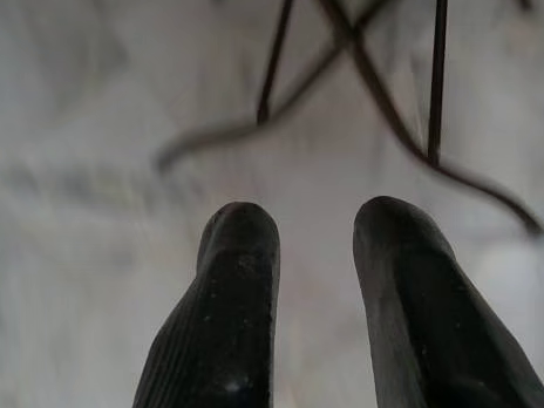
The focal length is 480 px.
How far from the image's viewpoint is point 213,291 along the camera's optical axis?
6.7 centimetres

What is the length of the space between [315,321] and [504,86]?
556 millimetres

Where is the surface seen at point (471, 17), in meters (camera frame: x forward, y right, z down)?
(0.919, 0.399, -0.374)

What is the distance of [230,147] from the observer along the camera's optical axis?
2.789ft

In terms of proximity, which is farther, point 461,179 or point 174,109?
point 174,109

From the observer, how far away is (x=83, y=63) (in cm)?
95.9

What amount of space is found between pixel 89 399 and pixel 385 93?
0.61m

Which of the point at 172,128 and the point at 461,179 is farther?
the point at 172,128

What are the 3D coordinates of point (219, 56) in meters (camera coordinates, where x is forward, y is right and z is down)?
(0.930, -0.102, -0.291)

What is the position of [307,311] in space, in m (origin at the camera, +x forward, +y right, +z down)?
(0.722, 0.056, 0.164)

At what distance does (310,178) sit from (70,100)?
49.8 cm

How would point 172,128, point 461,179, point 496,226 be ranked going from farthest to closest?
point 172,128, point 496,226, point 461,179

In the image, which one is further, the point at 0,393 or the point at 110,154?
the point at 110,154

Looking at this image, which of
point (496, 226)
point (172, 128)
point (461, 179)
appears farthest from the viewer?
point (172, 128)

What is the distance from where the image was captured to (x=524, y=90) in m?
0.85

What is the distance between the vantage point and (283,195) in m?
0.81

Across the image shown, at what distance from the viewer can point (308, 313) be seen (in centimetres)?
72.0

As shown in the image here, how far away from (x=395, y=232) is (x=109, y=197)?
32.13 inches

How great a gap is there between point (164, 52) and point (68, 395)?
0.65 m

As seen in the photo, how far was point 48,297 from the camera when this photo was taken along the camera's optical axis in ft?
2.60

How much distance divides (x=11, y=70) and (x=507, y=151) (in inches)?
38.46

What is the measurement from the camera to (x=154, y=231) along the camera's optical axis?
2.648 feet

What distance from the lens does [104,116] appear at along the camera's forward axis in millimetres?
903
